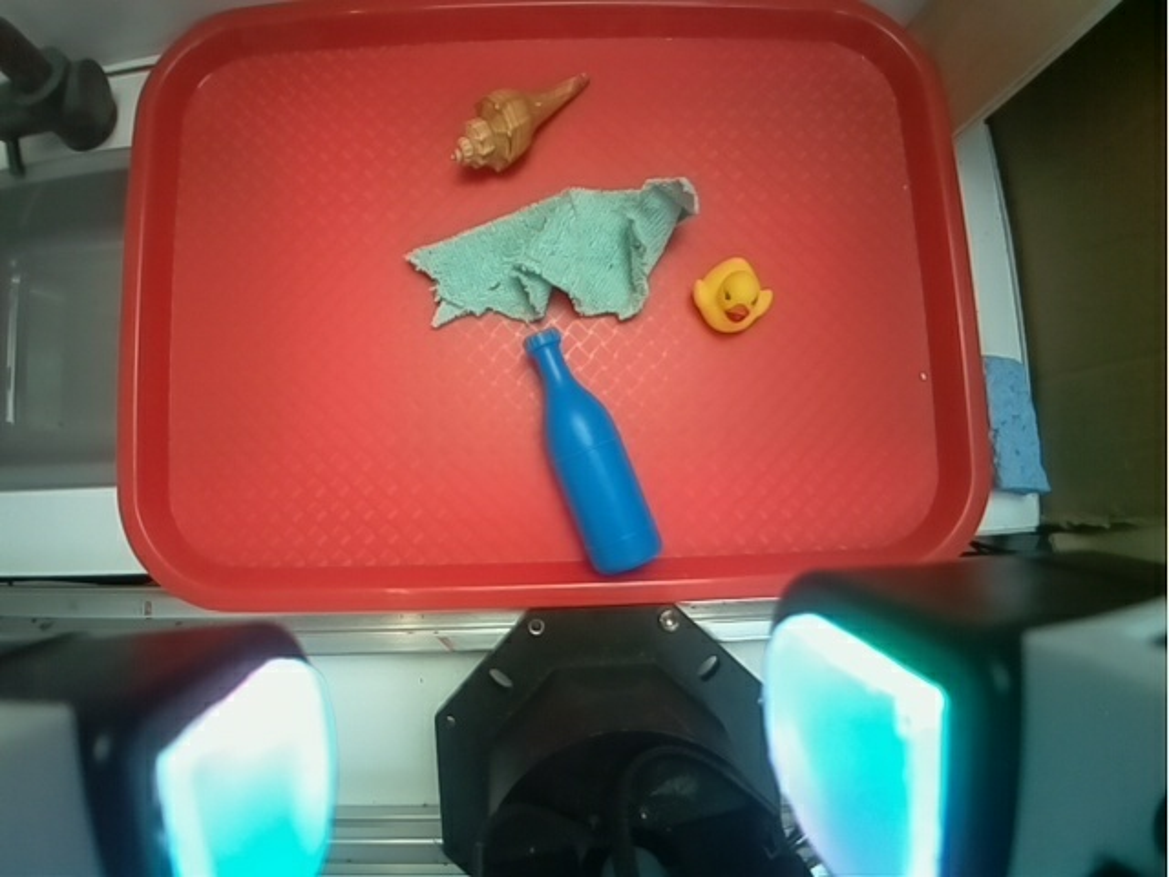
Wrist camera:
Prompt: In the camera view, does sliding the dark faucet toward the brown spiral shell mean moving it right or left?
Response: right

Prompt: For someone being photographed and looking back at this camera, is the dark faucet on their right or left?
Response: right

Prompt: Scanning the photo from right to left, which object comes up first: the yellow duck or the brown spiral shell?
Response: the yellow duck

